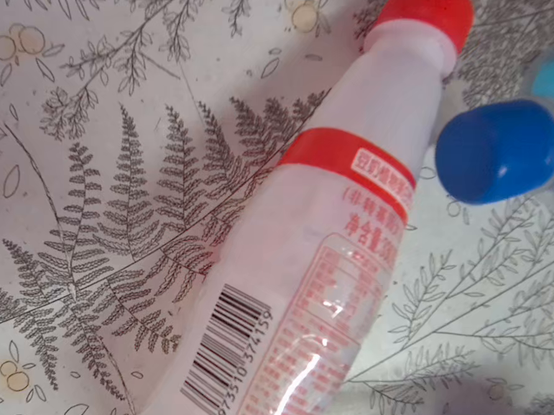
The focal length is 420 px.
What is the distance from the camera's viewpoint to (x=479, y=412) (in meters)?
0.211

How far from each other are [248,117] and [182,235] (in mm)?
51

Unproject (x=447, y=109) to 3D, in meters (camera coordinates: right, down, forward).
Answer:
(0.066, -0.036, 0.200)

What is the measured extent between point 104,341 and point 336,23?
150 millimetres

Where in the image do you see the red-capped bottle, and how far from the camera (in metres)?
(285,279), 0.126 metres

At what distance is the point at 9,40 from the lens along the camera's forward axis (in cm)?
14.1

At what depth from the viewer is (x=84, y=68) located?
5.93 inches

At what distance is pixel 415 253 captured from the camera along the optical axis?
198 mm

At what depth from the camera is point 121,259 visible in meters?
0.157

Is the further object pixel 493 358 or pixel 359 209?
pixel 493 358

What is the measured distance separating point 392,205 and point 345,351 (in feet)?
0.146

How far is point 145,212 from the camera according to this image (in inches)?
6.28

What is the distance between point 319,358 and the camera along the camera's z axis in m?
0.127

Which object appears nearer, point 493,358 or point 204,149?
point 204,149

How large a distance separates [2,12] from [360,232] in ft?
0.474

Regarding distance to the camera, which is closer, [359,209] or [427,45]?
[359,209]

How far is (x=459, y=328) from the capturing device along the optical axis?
206 mm

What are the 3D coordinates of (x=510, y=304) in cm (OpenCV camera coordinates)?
(9.8, 4.2, 21.3)
